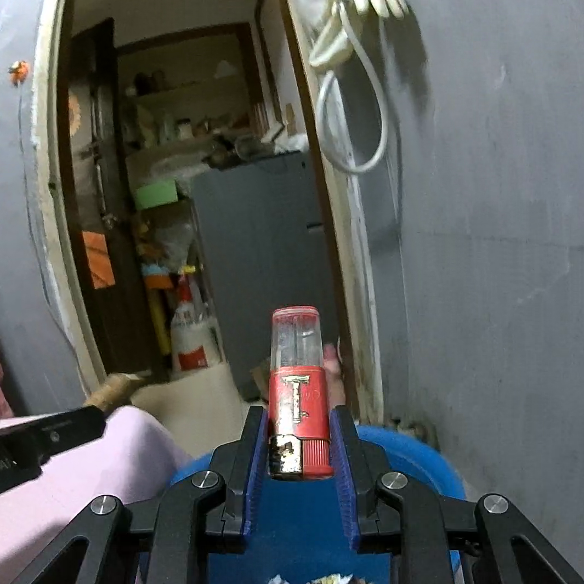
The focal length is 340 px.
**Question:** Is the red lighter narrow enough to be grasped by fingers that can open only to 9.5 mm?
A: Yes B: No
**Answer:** B

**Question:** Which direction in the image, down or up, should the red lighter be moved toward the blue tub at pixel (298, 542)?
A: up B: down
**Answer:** B

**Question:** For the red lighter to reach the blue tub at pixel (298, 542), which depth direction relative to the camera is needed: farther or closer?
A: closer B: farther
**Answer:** B

